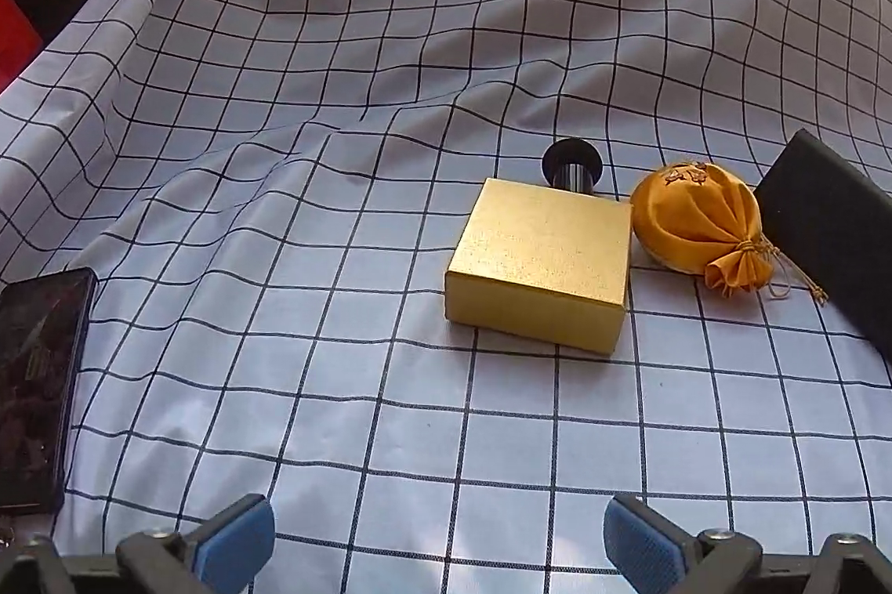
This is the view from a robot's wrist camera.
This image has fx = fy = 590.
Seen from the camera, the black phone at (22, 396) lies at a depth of 0.273 m.
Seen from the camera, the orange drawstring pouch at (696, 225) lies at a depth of 0.299 m.
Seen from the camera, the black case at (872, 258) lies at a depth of 0.281 m.
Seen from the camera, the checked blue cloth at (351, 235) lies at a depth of 0.353 m.
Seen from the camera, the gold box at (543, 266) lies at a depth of 0.279 m.
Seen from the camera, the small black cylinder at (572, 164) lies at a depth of 0.350 m.
